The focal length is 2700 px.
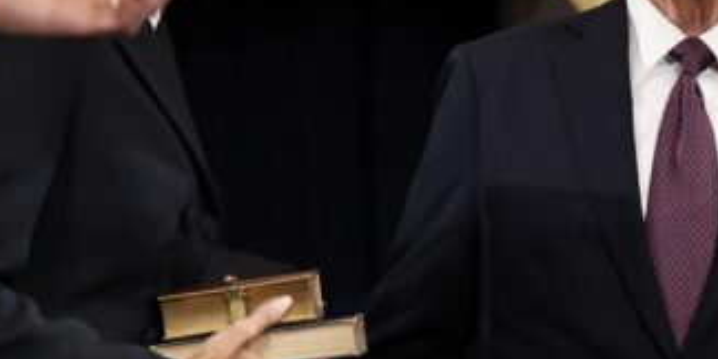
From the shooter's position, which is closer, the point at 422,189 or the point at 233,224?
the point at 422,189

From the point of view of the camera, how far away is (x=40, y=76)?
2731 mm

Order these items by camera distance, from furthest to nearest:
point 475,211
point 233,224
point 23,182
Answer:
point 233,224, point 475,211, point 23,182

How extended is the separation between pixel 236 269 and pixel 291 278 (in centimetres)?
78

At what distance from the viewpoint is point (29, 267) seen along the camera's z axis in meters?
2.76

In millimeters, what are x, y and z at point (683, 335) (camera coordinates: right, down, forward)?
(369, 177, 3057)

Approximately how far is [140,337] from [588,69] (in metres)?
0.73

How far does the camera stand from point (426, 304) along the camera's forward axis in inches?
125

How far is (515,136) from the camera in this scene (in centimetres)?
321

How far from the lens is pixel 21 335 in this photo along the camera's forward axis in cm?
262

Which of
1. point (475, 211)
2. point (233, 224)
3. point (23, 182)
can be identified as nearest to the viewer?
point (23, 182)

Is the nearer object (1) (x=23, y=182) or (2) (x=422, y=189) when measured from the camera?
(1) (x=23, y=182)

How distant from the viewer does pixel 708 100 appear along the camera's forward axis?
324 cm

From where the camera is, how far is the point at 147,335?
2.82 meters

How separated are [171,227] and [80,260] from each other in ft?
0.34

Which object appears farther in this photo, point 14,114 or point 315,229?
point 315,229

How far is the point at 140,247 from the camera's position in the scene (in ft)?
9.08

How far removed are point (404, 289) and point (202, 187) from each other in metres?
0.37

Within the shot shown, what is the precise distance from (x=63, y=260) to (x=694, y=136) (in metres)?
0.81

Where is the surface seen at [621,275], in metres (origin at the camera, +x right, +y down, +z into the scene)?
(0.30, 0.11, 3.08)

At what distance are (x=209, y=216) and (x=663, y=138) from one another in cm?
58

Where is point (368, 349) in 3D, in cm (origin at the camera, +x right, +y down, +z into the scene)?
(1, 20, 321)

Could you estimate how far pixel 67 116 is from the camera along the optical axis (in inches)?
108
